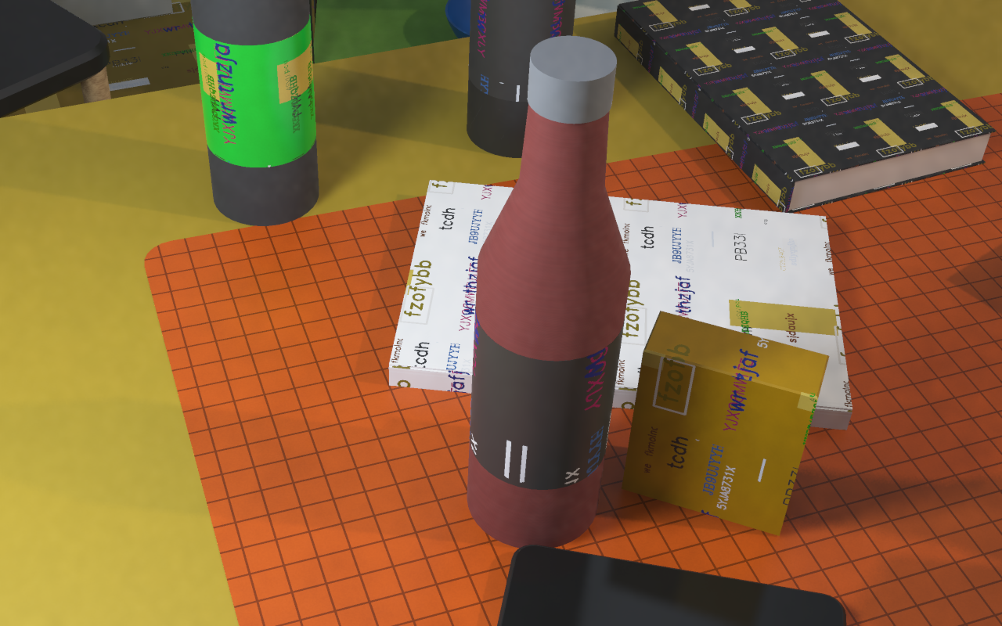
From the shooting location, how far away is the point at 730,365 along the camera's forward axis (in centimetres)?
57.2

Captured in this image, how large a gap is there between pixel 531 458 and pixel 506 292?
8.5 cm

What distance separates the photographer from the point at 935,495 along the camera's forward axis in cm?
64.2

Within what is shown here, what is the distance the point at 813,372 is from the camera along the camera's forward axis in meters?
0.57

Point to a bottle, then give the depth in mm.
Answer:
[549, 312], 515 mm

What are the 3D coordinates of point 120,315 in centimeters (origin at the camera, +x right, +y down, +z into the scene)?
(-19.5, 0.1, 70.9)

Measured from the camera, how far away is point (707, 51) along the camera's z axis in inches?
34.83

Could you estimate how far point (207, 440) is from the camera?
64.7 cm

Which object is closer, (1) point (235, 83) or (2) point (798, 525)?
(2) point (798, 525)

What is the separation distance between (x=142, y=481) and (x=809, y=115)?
0.45 m

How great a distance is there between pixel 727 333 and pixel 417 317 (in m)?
0.18

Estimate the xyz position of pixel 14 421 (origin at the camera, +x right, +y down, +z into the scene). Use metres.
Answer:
(-0.229, 0.051, 0.651)

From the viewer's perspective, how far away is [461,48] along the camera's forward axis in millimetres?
920

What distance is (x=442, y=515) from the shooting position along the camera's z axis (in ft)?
2.03

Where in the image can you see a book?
(802, 95)

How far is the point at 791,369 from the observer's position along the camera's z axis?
1.877 ft

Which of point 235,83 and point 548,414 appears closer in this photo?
point 548,414

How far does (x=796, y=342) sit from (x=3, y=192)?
0.45 m

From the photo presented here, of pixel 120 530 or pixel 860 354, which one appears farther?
pixel 860 354
